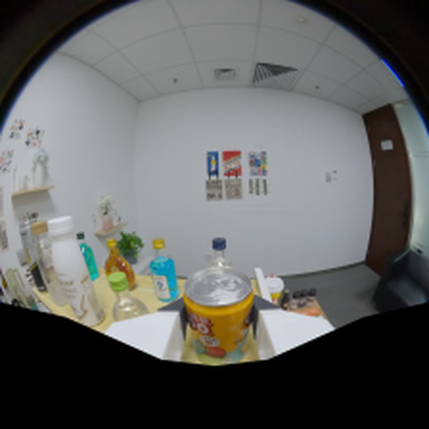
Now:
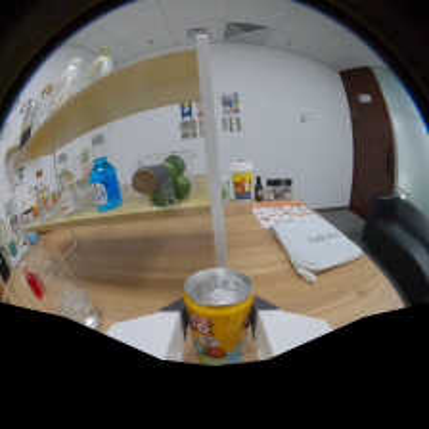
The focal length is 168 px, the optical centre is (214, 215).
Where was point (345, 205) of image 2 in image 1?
[362, 261]
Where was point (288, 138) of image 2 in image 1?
[312, 201]
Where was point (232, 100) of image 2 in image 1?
[260, 160]
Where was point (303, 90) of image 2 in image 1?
[329, 145]
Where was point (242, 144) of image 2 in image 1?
[267, 208]
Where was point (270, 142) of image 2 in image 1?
[295, 206]
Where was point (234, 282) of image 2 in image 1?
moved
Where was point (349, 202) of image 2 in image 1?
[365, 257]
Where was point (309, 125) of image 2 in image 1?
[333, 184]
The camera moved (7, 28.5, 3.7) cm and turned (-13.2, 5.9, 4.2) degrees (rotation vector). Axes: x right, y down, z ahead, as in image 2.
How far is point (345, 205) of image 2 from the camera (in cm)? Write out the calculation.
Match in image 1: (362, 261)
Lens distortion: too large to triangulate
Depth by eye ≈ 219.4 cm
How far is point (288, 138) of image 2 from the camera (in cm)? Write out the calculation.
Match in image 1: (312, 201)
Lens distortion: too large to triangulate
Depth by eye ≈ 179.8 cm
